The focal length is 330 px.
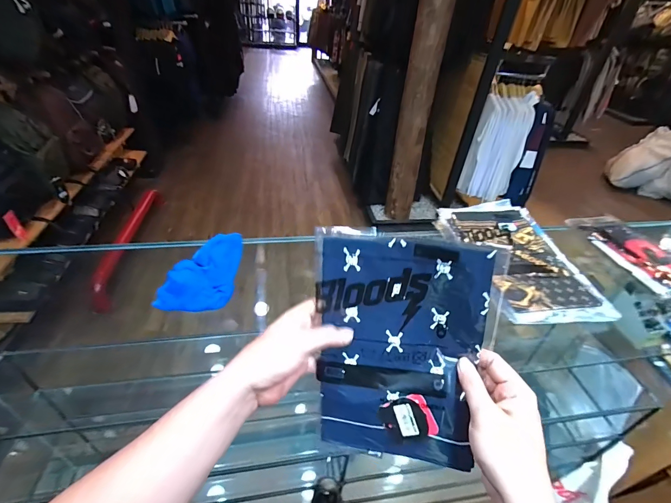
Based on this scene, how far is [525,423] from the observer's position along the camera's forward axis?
33.4cm

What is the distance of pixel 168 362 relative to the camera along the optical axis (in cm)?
181.5

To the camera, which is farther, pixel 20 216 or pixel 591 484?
pixel 20 216

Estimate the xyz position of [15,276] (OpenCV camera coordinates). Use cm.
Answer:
(-169.9, 13.1, 177.5)

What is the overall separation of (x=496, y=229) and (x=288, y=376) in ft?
2.058

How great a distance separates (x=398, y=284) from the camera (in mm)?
400

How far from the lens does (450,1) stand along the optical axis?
2.112 meters

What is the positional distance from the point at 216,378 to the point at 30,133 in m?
2.062

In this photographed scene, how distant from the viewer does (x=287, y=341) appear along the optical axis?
1.217ft

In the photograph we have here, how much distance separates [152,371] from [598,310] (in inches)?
74.71

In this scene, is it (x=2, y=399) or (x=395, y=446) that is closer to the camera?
(x=395, y=446)

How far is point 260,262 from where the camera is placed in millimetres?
2641

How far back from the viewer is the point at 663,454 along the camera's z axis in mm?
1119

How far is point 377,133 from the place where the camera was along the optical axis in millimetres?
2758

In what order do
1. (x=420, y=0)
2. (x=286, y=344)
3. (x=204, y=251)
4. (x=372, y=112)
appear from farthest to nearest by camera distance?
(x=372, y=112) → (x=420, y=0) → (x=204, y=251) → (x=286, y=344)

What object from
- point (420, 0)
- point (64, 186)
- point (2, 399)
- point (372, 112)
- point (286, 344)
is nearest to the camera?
point (286, 344)

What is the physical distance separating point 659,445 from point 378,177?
2.314 m

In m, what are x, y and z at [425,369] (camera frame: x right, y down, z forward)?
(0.111, 0.145, 0.410)

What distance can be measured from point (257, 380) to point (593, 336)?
1.431 metres

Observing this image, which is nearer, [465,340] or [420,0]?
[465,340]

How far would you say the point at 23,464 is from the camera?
108.0cm

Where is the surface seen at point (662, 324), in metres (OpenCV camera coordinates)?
(1.133, 0.254, 1.157)

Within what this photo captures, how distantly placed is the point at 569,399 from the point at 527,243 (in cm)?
102.8
